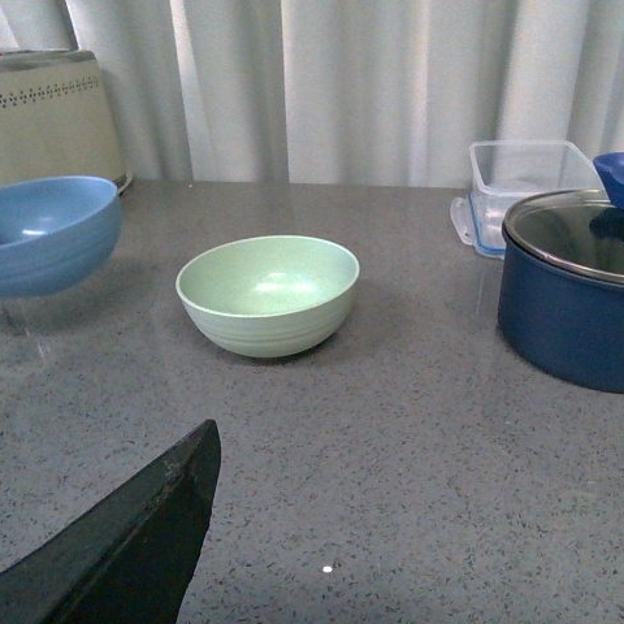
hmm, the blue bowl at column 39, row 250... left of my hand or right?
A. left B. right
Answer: A
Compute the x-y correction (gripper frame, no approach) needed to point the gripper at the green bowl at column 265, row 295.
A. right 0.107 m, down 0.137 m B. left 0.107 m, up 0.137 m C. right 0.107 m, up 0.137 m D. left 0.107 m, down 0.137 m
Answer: D
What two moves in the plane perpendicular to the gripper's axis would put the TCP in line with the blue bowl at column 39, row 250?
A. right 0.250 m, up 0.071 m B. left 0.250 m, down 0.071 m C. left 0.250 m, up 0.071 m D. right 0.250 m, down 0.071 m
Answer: B
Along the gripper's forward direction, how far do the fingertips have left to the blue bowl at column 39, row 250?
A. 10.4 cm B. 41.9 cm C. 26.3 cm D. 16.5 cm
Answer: C
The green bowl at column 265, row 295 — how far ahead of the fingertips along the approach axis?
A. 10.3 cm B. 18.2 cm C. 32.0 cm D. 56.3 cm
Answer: C
